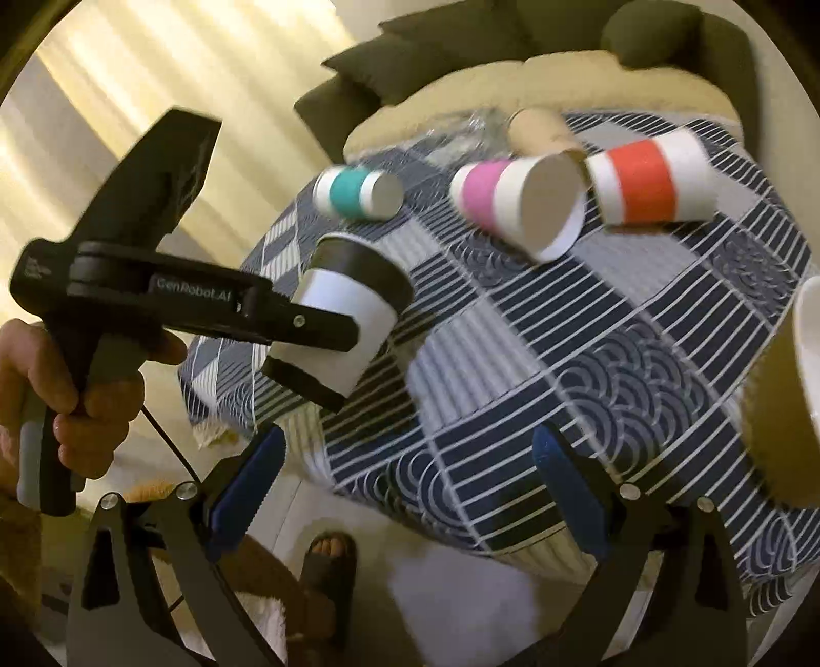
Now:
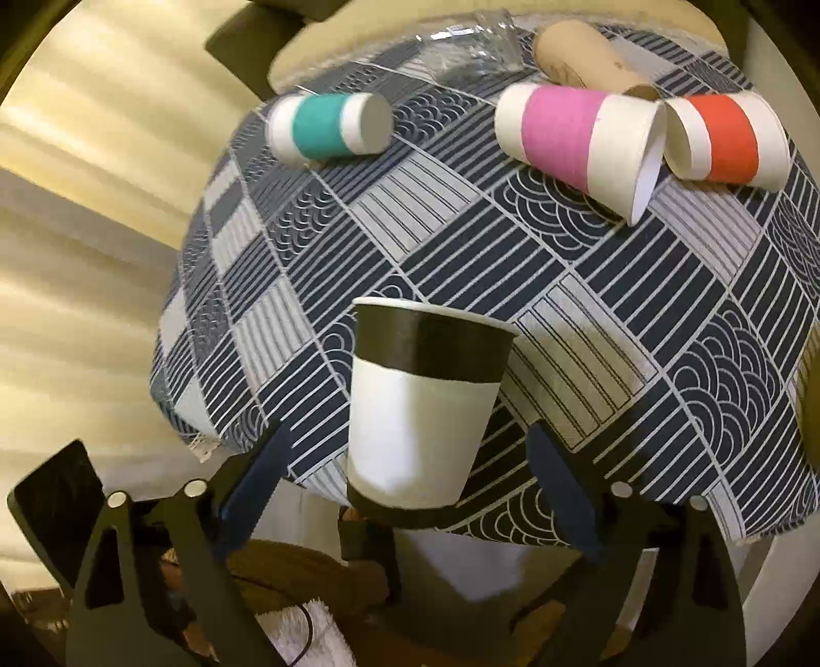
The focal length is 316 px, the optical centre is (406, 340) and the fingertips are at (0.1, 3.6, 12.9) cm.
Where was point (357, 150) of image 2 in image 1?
[369, 212]
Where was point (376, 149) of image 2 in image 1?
[386, 214]
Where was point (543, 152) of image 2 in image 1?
[475, 211]
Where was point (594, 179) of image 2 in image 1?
[501, 226]
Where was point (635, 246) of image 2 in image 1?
[548, 279]
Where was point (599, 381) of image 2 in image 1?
[485, 376]
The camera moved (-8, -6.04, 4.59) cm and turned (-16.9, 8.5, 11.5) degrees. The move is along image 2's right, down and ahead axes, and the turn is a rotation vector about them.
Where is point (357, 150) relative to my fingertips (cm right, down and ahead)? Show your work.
Same point in image 1: (369, 212)
Lens distortion: significant, but it mostly cancels in the depth
Corrected for the turn = (369, 212) rotated by (16.9, -8.5, -11.5) degrees = (266, 95)
Shift in x = 266 - 357 = -91 px
Pixels from centre = 266 - 406 = -140 px
Depth = (focal length * move right - pixels from centre * move ahead) / shift = (316 * (-8) - (-140) * 4.59) / (-91) = (-2528 - (-642.6)) / (-91) = -1885.4 / (-91) = 20.7 cm
Right of the camera ~ -3.7 cm
Down from the camera ~ -14.5 cm
From the fingertips = (right, down, depth) - fingertips = (-3.7, -14.5, 20.7) - (0.1, 3.6, 12.9) = (-3.8, -18.1, 7.8) cm
Would the fingertips close on that exact spot? no
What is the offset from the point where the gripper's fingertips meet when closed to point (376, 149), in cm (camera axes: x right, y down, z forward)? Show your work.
Same point in image 1: (386, 214)
Lens distortion: significant, but it mostly cancels in the depth
Corrected for the turn = (386, 214) rotated by (16.9, -8.5, -11.5) degrees = (288, 96)
Shift in x = 288 - 376 = -88 px
Pixels from centre = 288 - 406 = -118 px
Depth = (focal length * move right - pixels from centre * move ahead) / shift = (316 * (-8) - (-118) * 4.59) / (-88) = (-2528 - (-541.62)) / (-88) = -1986.38 / (-88) = 22.6 cm
Right of the camera ~ -2.5 cm
Down from the camera ~ -15.9 cm
From the fingertips = (right, down, depth) - fingertips = (-2.5, -15.9, 22.6) - (0.1, 3.6, 12.9) = (-2.6, -19.5, 9.7) cm
Would the fingertips close on that exact spot? no
